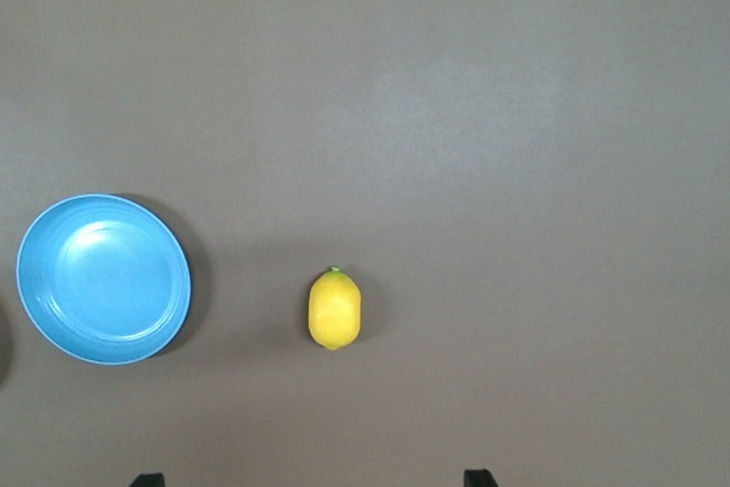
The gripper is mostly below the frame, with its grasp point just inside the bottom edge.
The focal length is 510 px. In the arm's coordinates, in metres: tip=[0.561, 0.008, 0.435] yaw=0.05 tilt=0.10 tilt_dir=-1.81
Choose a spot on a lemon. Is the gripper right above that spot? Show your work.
Lemon: pixel (334, 295)
Going straight down, the gripper lands at: (346, 267)
Error right in the image ≈ -0.013 m
Error up in the image ≈ -0.021 m
Image right, in the arm's axes = (cos(yaw), sin(yaw)) = (cos(0.05), sin(0.05)) = (0.999, 0.050)
Image up, in the arm's axes = (-sin(yaw), cos(yaw)) = (-0.050, 0.999)
Move = error right * image right + error up * image up = -0.013 * (0.999, 0.050) + (-0.021) * (-0.050, 0.999) = (-0.012, -0.022) m
Target = tip + move = (0.561, 0.008) + (-0.012, -0.022) = (0.549, -0.014) m
Length of the move = sqrt((-0.012)^2 + (-0.022)^2) = 0.025 m
Lined up (within 0.02 m)? 0.025 >= 0.02, so no
